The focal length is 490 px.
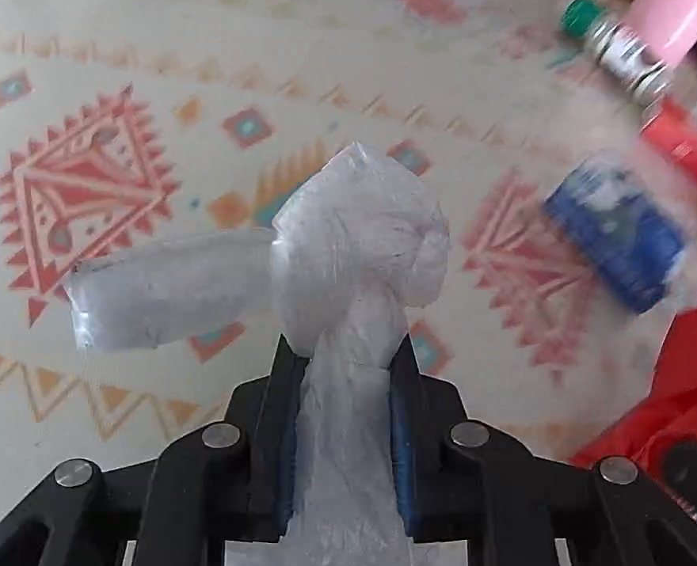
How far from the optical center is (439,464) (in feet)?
0.258

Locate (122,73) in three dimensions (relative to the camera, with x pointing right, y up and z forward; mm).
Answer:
(-104, 93, 190)

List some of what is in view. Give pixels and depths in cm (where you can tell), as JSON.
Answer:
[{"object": "red bag", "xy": [695, 384], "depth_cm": 13.3}, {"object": "crumpled clear plastic bag", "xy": [359, 242]}]

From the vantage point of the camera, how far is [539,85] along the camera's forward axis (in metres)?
0.283

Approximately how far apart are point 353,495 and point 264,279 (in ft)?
0.157

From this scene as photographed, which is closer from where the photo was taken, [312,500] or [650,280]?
[312,500]

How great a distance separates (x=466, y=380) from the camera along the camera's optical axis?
0.165 metres

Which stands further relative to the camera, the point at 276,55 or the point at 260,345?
the point at 276,55

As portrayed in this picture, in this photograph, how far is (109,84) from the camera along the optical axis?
184mm

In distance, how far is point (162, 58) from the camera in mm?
201

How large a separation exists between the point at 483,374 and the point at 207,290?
11.1 cm

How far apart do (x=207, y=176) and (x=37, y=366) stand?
0.308ft

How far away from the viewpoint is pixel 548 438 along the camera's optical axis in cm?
16.2

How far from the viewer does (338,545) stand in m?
0.091

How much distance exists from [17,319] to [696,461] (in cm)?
22.0

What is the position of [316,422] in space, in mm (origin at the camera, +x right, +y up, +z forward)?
(-6, -28, 95)

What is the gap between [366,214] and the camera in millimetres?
101
